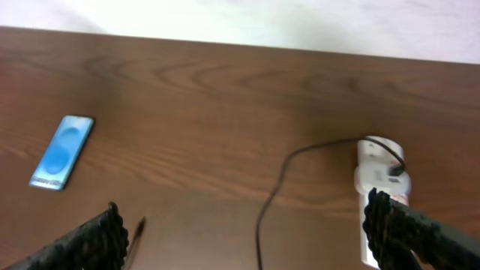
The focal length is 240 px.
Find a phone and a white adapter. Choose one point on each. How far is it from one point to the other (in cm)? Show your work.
Phone: at (50, 175), depth ≈ 47.1 cm
White adapter: at (377, 160), depth ≈ 39.9 cm
Difference in the image plane ≈ 59.7 cm
Depth difference = 47.1 − 39.9 = 7.2 cm
Straight-line distance = √(difference in the image plane² + depth difference²) = √(59.7² + 7.2²) = 60.1 cm
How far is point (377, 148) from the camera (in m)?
0.408
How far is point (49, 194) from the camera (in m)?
0.464
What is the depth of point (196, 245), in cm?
40.1
